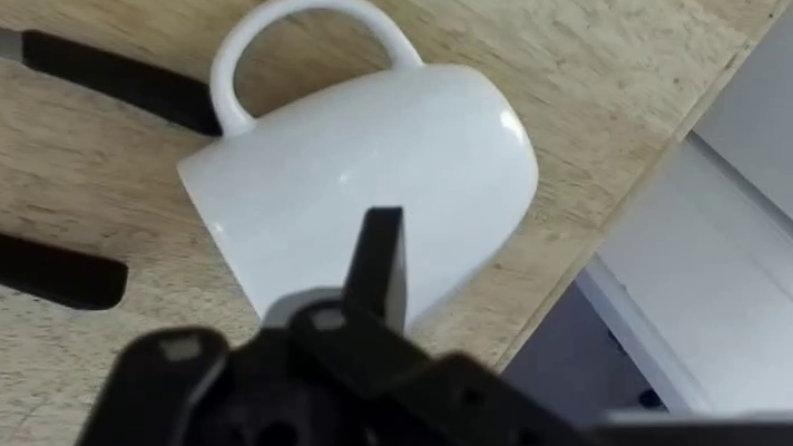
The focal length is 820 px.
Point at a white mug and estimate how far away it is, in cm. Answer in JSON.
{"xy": [408, 139], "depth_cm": 27.2}
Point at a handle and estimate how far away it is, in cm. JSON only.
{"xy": [71, 279], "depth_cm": 30.5}
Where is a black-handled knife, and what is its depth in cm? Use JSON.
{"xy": [156, 89], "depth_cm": 28.4}
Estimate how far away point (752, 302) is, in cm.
66.1
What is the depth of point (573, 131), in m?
0.387
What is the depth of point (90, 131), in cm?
29.4
